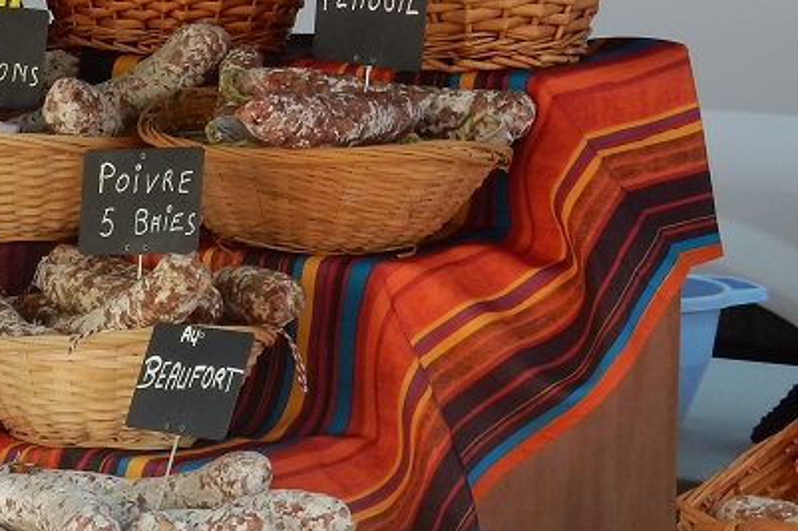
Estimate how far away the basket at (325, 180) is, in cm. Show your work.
Endpoints: (137, 131), (478, 192)
True size ≈ 25.5 cm
Size in the image = √((478 - 137)² + (192 - 131)²) = 346 px
Focal length ≈ 5800 px
Distance = focal length · true size / size in the image = 5800 · 25.5 / 346 = 427.5 cm
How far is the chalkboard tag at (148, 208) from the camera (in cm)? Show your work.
Endpoints: (80, 202), (201, 202)
True size ≈ 7.9 cm
Size in the image = 201 - 80 = 121 px
Distance = focal length · true size / size in the image = 5800 · 7.9 / 121 = 378.7 cm
